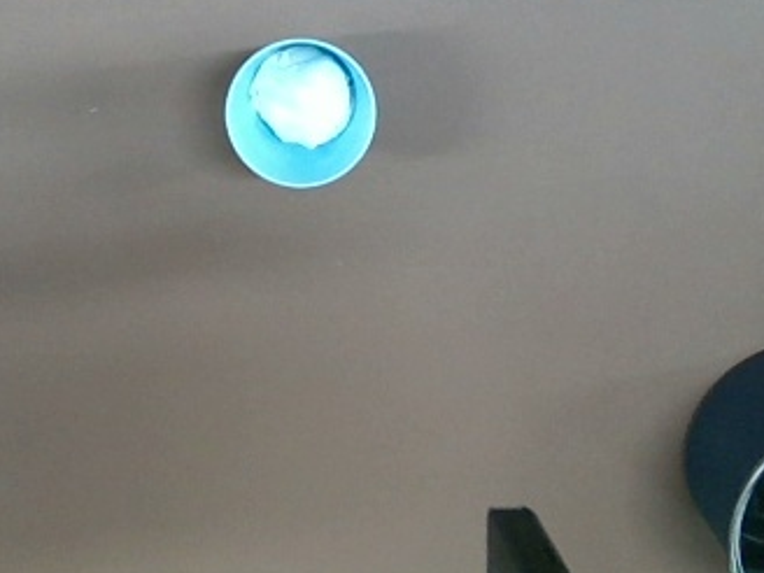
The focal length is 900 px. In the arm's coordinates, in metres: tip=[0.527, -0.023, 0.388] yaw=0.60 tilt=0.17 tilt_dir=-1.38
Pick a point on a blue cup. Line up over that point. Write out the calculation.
Blue cup: pixel (292, 166)
Where the gripper would land: (303, 126)
Offset right in the image ≈ -0.006 m
Offset up in the image ≈ -0.021 m
Image right, in the arm's axes = (cos(yaw), sin(yaw)) = (cos(0.60), sin(0.60)) = (0.825, 0.565)
Image up, in the arm's axes = (-sin(yaw), cos(yaw)) = (-0.565, 0.825)
Move = offset right × image right + offset up × image up = -0.006 × (0.825, 0.565) + (-0.021) × (-0.565, 0.825) = (0.007, -0.021) m
Goal = tip + move = (0.527, -0.023) + (0.007, -0.021) = (0.534, -0.044) m
Length of the move = √(0.007² + (-0.021)²) = 0.022 m
Lined up before the move (within 0.02 m)? 0.022 ≥ 0.02, so no
